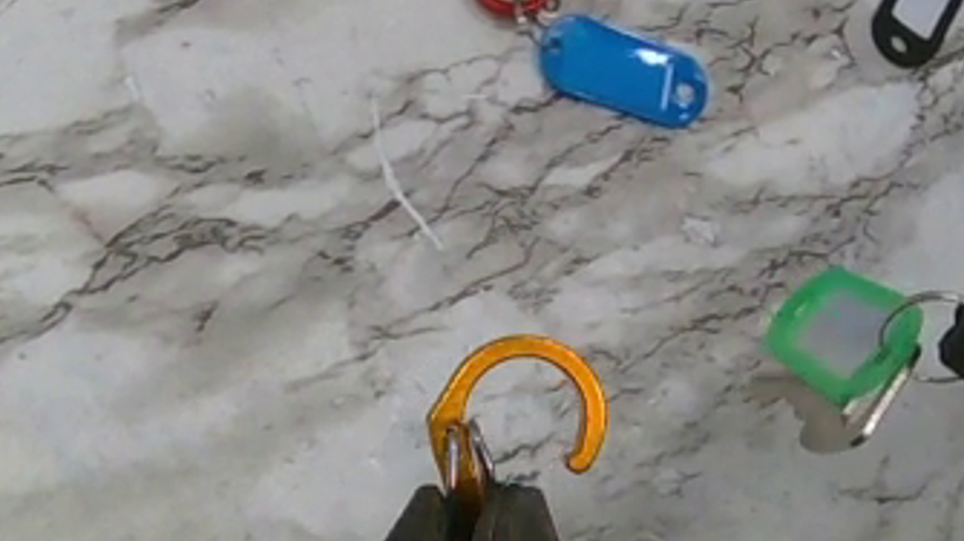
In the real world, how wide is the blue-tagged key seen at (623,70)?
around 0.8 in
